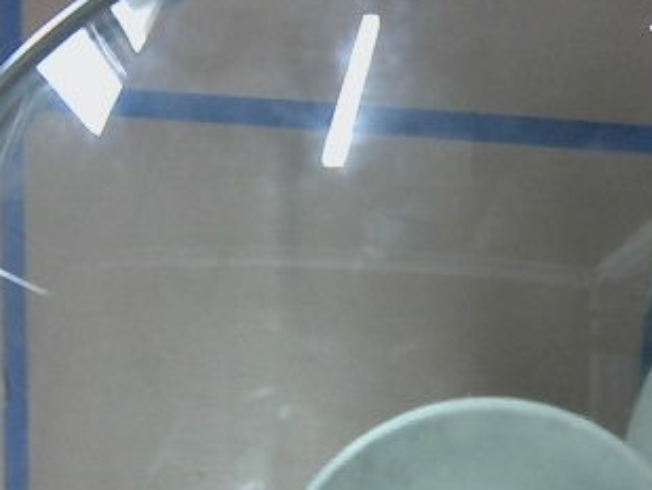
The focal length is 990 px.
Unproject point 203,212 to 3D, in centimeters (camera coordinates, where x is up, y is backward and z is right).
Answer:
(1.2, -37.4, -4.5)

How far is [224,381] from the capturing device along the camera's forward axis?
1.248ft

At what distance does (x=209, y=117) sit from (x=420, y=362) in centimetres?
11.8

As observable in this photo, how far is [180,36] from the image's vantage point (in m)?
0.356

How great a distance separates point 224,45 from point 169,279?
8.8 centimetres

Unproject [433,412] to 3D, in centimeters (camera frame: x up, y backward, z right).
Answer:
(-2.6, -15.2, 1.7)

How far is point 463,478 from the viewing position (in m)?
0.142

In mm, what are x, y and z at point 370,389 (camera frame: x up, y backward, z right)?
(-55, -370, 17)

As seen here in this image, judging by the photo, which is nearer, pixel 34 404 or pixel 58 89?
pixel 58 89

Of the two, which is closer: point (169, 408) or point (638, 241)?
point (638, 241)

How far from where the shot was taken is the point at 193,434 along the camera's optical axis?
15.10 inches

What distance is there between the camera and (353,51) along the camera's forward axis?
0.357 meters

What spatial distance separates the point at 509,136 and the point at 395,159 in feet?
0.139

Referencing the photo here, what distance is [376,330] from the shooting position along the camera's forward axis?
1.211 feet

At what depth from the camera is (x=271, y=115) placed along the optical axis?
367 mm

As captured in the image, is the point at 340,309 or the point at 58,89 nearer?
the point at 58,89

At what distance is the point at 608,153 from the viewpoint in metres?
0.352

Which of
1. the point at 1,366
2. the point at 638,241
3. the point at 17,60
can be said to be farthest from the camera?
the point at 1,366

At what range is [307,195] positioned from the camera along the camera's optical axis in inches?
14.61

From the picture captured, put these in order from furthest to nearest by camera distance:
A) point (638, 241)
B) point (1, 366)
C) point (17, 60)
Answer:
point (1, 366) > point (638, 241) > point (17, 60)

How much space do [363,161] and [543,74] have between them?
0.071m

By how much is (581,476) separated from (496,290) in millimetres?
218

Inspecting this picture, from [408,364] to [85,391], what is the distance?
0.124m
